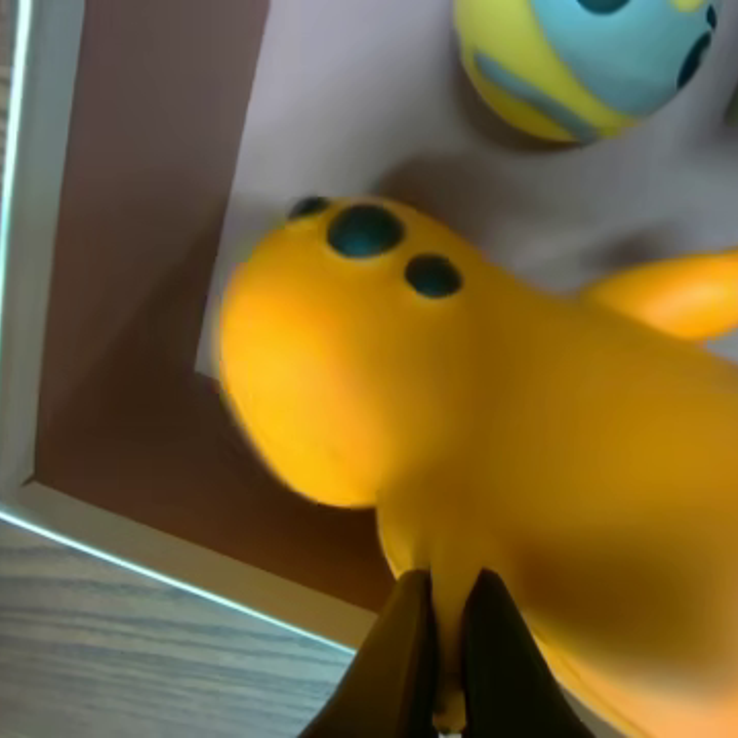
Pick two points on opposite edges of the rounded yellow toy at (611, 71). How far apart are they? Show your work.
Physical span ≈ 4.9 cm
Endpoints: (468, 71), (695, 71)
Apparent span = 695 - 468 = 227 px
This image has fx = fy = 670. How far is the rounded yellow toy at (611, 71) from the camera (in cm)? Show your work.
Depth = focal length * physical span / apparent span = 670 * 4.9 / 227 = 14.5 cm
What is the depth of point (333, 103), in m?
0.193
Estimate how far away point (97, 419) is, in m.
0.172
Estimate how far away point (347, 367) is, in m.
0.119
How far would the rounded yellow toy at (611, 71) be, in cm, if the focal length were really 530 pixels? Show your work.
Depth = focal length * physical span / apparent span = 530 * 4.9 / 227 = 11.4 cm
